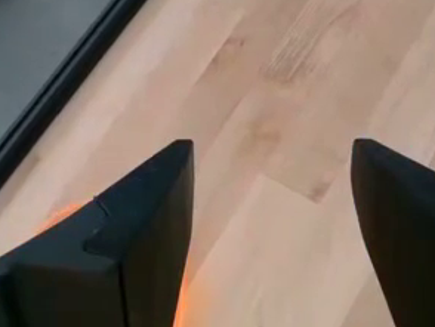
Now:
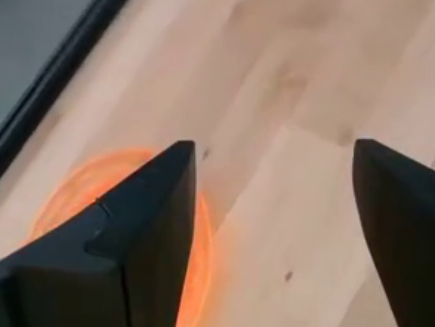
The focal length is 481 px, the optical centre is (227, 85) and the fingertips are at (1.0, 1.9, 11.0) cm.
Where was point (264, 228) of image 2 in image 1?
[237, 281]
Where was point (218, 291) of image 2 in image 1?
out of view
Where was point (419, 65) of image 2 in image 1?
[388, 121]
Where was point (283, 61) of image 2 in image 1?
[258, 113]
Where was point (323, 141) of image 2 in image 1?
[296, 194]
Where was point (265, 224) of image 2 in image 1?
[238, 276]
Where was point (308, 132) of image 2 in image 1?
[282, 185]
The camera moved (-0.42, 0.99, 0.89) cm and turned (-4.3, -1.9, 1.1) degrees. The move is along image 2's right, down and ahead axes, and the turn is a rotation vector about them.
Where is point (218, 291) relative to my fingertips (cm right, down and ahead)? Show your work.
In image 1: out of view, so can't triangulate
Depth by eye ≈ 29.0 cm
Right of the camera = (x - centre x) * depth / focal length = (218 - 227) * 29.0 / 481 = -0.5 cm
Down from the camera = (y - centre y) * depth / focal length = (291 - 85) * 29.0 / 481 = 12.4 cm
From the fingertips = (right, down, depth) - fingertips = (-0.5, 12.4, 29.0) - (1.0, 1.9, 11.0) = (-1.5, 10.5, 18.0) cm
Would closing now pinch that exact spot? no
